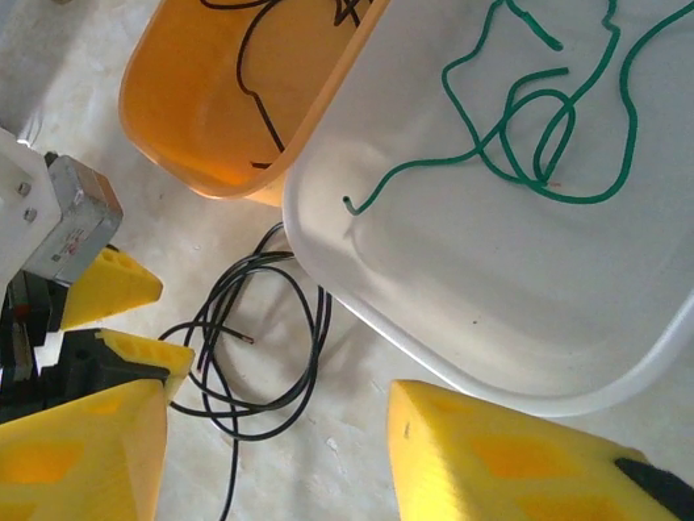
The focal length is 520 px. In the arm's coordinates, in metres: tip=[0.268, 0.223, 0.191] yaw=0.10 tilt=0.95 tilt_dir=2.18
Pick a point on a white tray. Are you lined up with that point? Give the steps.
White tray: at (546, 307)
Going straight down, the gripper lands at: (493, 395)
Offset right in the picture ≈ 0.028 m
Offset up in the picture ≈ 0.036 m
Picture right, in the arm's axes = (cos(yaw), sin(yaw)) = (cos(0.10), sin(0.10)) = (0.995, 0.100)
Picture up, in the arm's axes = (-sin(yaw), cos(yaw)) = (-0.100, 0.995)
Move = offset right × picture right + offset up × picture up = 0.028 × (0.995, 0.100) + 0.036 × (-0.100, 0.995) = (0.024, 0.039) m
Target = tip + move = (0.268, 0.223) + (0.024, 0.039) = (0.292, 0.262) m
Length of the move = √(0.024² + 0.039²) = 0.046 m
Lined up (within 0.02 m)? 0.046 ≥ 0.02, so no
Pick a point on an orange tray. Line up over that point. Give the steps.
Orange tray: at (187, 113)
Going straight down, the gripper lands at: (493, 395)
Offset right in the picture ≈ -0.176 m
Offset up in the picture ≈ 0.189 m
Picture right, in the arm's axes = (cos(yaw), sin(yaw)) = (cos(0.10), sin(0.10)) = (0.995, 0.100)
Picture up, in the arm's axes = (-sin(yaw), cos(yaw)) = (-0.100, 0.995)
Move = offset right × picture right + offset up × picture up = -0.176 × (0.995, 0.100) + 0.189 × (-0.100, 0.995) = (-0.194, 0.170) m
Target = tip + move = (0.268, 0.223) + (-0.194, 0.170) = (0.074, 0.393) m
Length of the move = √((-0.194)² + 0.170²) = 0.258 m
Lined up before the move (within 0.02 m)? 0.258 ≥ 0.02, so no
